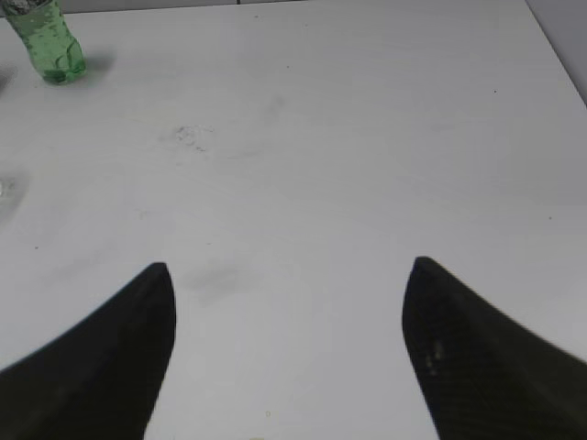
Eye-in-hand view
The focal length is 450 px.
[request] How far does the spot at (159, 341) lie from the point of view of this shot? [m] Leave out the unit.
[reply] 0.106
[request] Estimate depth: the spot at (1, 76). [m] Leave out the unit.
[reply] 0.583
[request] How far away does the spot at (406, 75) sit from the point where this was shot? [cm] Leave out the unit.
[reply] 52.6
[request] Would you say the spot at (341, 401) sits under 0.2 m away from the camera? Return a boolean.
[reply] false
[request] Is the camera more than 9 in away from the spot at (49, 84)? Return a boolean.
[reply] true
